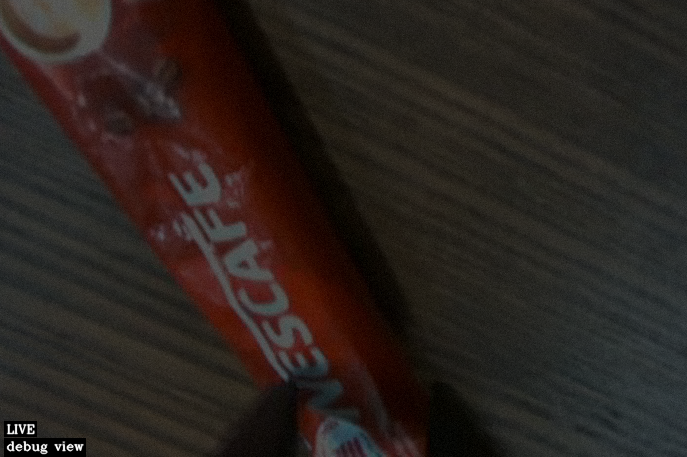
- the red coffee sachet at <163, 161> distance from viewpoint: 8 centimeters
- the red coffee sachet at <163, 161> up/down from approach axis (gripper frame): 4 centimeters up
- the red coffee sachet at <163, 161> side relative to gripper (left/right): left
